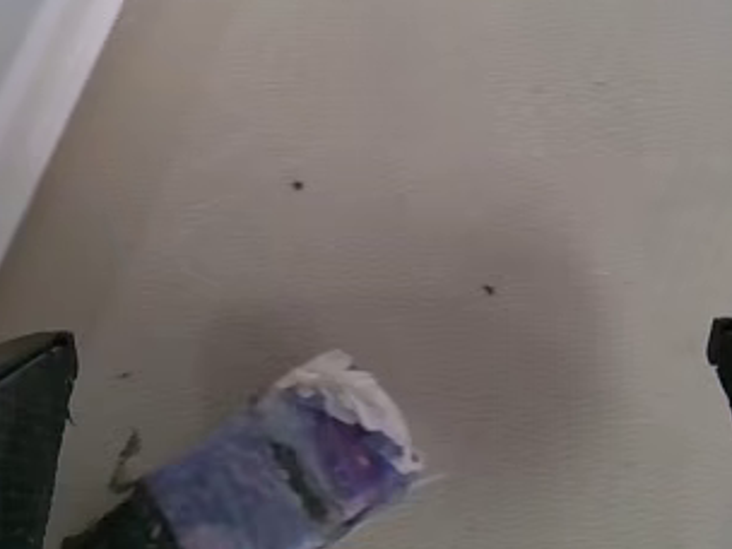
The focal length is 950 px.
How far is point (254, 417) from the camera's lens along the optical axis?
11.3 cm

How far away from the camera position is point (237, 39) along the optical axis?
0.14 metres

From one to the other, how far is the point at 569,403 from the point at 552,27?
0.06 metres

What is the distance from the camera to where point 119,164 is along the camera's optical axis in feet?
0.43

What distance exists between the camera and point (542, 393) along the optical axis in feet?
0.43

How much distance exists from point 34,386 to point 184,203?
48 millimetres

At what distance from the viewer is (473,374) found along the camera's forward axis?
130 mm

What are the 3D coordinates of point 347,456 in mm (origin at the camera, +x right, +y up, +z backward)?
(-2, -21, -112)

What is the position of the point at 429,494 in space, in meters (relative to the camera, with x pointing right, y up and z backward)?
(0.008, -0.029, -0.126)

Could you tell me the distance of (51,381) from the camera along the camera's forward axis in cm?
9.3

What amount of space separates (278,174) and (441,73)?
0.03m

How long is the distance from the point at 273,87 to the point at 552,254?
46 millimetres

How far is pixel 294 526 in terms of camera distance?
11.0 centimetres

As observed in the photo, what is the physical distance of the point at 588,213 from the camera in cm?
13.8

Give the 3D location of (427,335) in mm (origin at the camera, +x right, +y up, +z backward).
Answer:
(8, -8, -131)

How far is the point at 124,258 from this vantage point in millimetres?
127
